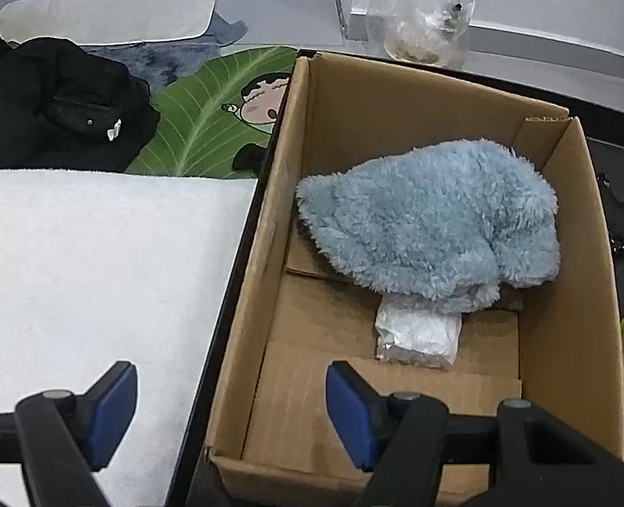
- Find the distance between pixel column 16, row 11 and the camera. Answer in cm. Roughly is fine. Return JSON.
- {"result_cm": 124}
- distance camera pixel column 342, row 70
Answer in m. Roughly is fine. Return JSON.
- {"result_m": 0.25}
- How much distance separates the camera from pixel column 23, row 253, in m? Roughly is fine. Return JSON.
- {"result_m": 0.29}
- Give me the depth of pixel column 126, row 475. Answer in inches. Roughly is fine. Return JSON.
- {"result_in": 9}
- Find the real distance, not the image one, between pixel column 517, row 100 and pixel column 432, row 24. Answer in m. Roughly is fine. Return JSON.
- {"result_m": 0.92}
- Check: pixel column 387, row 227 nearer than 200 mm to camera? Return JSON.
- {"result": false}
